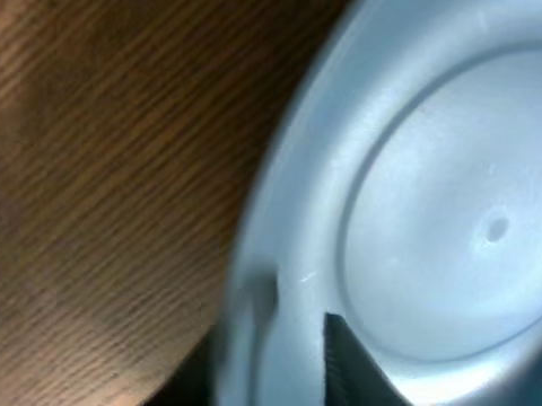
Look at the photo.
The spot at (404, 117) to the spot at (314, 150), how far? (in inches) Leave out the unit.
1
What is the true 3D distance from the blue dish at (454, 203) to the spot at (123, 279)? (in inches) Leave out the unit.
4
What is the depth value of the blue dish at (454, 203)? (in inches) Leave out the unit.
4
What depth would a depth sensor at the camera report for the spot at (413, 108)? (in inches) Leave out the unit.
4
